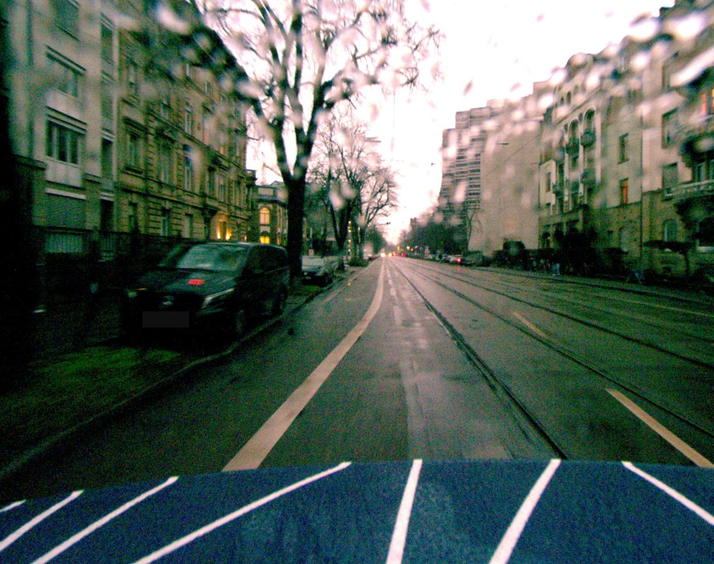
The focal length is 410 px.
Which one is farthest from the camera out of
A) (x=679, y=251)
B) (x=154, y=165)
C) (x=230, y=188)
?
(x=230, y=188)

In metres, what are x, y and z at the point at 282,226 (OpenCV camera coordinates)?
(-9.22, -7.48, 55.57)

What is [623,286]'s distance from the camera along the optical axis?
1764 cm

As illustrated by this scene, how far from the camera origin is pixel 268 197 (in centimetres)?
5202

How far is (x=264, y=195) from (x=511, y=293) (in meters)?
41.6

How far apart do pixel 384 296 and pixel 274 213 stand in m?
39.9

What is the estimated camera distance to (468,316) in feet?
33.5

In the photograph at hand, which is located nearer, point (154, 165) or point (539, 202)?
point (154, 165)

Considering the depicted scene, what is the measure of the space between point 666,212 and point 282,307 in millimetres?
26071

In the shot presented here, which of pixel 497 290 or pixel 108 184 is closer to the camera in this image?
pixel 497 290

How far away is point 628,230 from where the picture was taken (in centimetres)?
2825

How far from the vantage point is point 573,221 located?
3282cm

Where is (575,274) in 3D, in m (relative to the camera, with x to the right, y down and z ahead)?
(14.35, -0.45, 24.73)

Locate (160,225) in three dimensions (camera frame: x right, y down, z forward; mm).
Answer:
(-11354, -3457, 26196)

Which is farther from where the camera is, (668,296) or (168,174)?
(168,174)

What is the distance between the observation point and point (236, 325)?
312 inches

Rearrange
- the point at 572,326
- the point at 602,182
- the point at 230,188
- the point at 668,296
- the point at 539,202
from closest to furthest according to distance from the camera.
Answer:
the point at 572,326, the point at 668,296, the point at 602,182, the point at 230,188, the point at 539,202

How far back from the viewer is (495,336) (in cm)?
764

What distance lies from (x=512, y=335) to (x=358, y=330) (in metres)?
3.25

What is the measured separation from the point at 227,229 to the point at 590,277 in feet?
95.3

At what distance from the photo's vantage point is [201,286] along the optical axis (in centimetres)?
769

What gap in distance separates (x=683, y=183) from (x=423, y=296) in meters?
19.5

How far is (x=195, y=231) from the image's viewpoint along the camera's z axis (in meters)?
30.9
